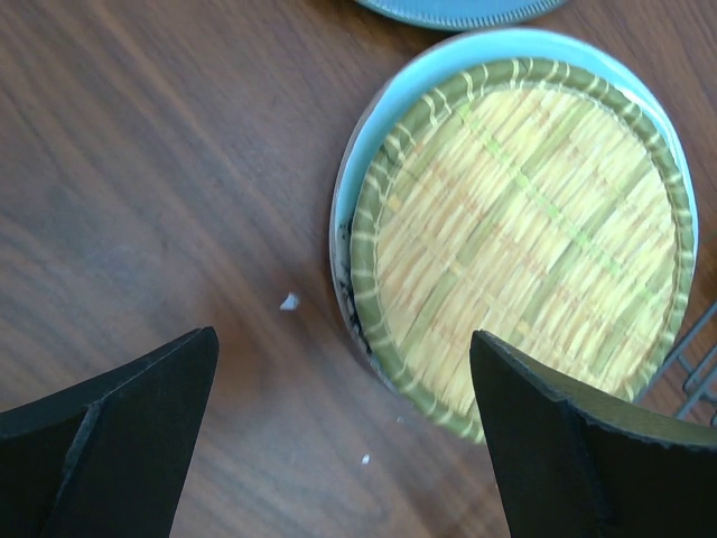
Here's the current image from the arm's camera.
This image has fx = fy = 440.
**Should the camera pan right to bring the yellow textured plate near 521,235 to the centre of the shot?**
yes

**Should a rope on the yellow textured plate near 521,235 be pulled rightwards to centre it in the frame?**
no

